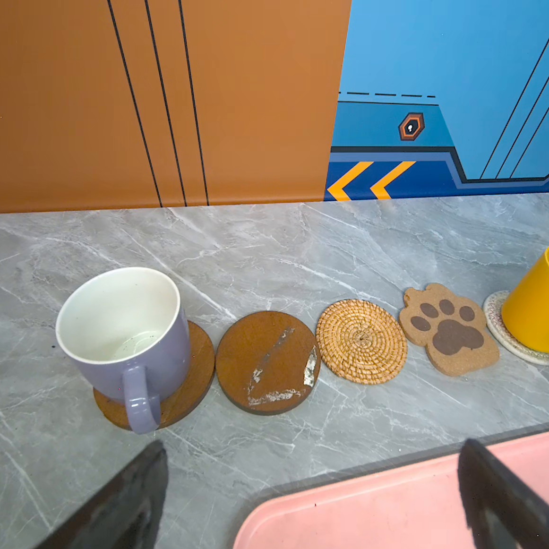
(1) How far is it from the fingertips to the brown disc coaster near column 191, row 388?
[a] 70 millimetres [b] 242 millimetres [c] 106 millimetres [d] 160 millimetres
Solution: b
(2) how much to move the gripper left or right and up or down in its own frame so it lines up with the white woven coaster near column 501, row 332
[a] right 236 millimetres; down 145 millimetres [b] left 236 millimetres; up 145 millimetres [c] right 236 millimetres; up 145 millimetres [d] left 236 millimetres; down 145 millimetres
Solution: a
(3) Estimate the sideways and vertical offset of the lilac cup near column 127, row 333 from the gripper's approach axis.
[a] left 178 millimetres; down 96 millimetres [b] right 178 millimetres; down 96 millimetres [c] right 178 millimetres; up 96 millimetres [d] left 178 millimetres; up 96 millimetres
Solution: a
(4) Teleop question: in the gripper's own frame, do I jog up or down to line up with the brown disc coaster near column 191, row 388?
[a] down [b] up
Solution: a
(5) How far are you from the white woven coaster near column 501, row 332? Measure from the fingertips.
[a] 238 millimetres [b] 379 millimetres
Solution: b
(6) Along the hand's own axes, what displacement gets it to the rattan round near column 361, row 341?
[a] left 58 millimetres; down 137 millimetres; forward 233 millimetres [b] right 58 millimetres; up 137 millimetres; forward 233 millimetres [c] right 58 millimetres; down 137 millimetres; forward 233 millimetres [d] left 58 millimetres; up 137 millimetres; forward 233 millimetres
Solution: c
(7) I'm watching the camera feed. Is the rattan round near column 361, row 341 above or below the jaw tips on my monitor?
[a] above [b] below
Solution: a
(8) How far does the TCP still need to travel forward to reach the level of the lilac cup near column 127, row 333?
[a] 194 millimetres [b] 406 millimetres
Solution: a
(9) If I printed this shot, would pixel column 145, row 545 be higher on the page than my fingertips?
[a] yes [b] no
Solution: b
